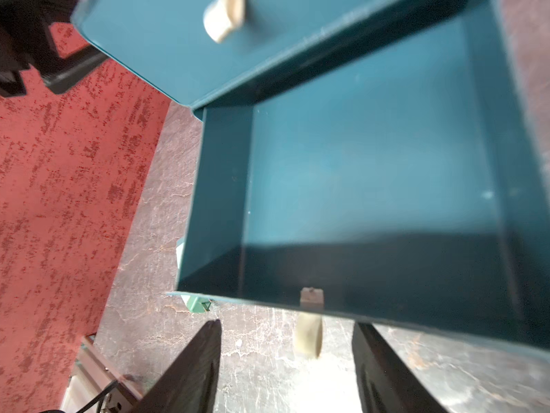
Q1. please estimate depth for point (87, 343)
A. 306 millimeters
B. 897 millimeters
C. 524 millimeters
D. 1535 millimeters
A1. C

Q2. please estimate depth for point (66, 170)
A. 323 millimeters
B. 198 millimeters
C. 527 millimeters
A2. C

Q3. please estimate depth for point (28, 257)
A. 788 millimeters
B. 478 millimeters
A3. B

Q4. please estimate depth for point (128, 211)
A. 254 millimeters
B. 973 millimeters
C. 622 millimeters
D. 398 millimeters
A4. C

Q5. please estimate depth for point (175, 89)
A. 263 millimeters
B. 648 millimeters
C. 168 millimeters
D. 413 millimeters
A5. C

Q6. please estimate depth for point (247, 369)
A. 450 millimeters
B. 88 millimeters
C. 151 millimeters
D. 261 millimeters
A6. D

